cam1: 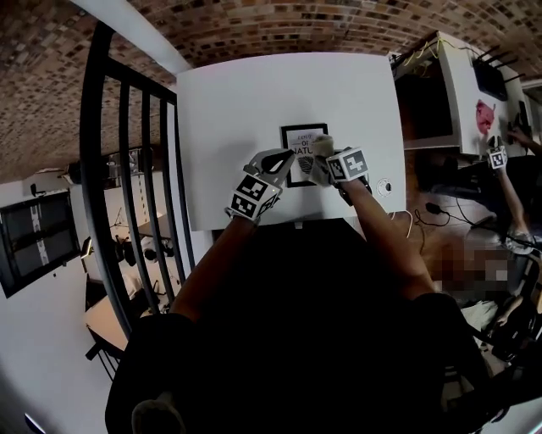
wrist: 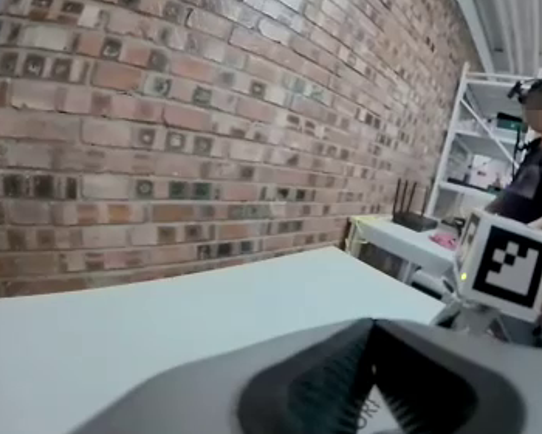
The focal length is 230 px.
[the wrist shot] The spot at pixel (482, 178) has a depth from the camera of 1.6m.
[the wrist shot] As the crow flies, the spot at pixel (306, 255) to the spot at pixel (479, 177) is 2.1m.
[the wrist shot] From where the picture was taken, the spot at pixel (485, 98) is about 1.2m away.
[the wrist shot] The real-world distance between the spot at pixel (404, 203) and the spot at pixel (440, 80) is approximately 0.9m.
